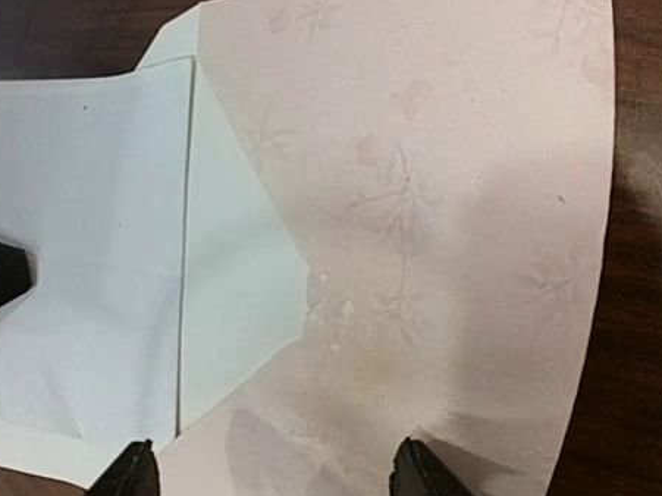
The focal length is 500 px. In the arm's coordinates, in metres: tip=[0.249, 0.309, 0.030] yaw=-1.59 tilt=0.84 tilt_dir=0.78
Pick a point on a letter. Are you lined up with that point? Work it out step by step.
Letter: at (77, 251)
Spot straight below the gripper: (324, 445)
Offset right in the image ≈ -0.089 m
Offset up in the image ≈ 0.048 m
Image right, in the arm's axes = (cos(yaw), sin(yaw)) = (cos(-1.59), sin(-1.59)) = (-0.019, -1.000)
Image up, in the arm's axes = (-sin(yaw), cos(yaw)) = (1.000, -0.019)
Move = offset right × image right + offset up × image up = -0.089 × (-0.019, -1.000) + 0.048 × (1.000, -0.019) = (0.050, 0.088) m
Goal = tip + move = (0.249, 0.309) + (0.050, 0.088) = (0.299, 0.397) m
Length of the move = √(0.050² + 0.088²) = 0.101 m
Lined up (within 0.02 m)? 0.101 ≥ 0.02, so no
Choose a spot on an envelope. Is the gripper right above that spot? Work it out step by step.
Envelope: at (436, 178)
Spot straight below the gripper: (324, 445)
Offset right in the image ≈ 0.029 m
Offset up in the image ≈ 0.060 m
Image right, in the arm's axes = (cos(yaw), sin(yaw)) = (cos(-1.59), sin(-1.59)) = (-0.019, -1.000)
Image up, in the arm's axes = (-sin(yaw), cos(yaw)) = (1.000, -0.019)
Move = offset right × image right + offset up × image up = 0.029 × (-0.019, -1.000) + 0.060 × (1.000, -0.019) = (0.059, -0.030) m
Goal = tip + move = (0.249, 0.309) + (0.059, -0.030) = (0.308, 0.279) m
Length of the move = √(0.059² + (-0.030)²) = 0.066 m
Lined up (within 0.02 m)? 0.066 ≥ 0.02, so no
